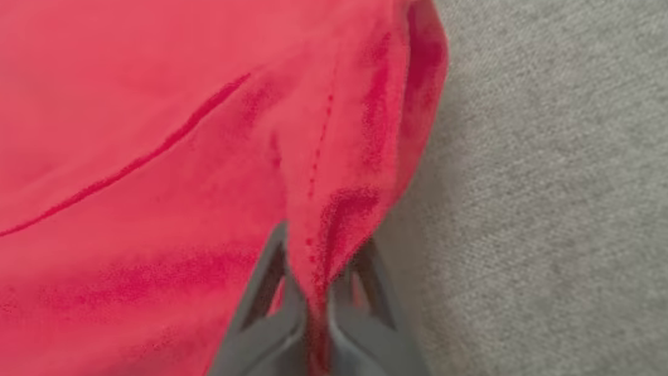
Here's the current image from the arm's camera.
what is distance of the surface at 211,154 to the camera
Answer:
The camera is 150 mm from the surface at 211,154.
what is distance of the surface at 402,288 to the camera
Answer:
The camera is 116 mm from the surface at 402,288.
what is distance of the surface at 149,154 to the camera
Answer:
The camera is 158 mm from the surface at 149,154.
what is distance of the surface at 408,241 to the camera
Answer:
The camera is 121 mm from the surface at 408,241.
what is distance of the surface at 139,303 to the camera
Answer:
The camera is 139 mm from the surface at 139,303.
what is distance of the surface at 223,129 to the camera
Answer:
The camera is 150 mm from the surface at 223,129.
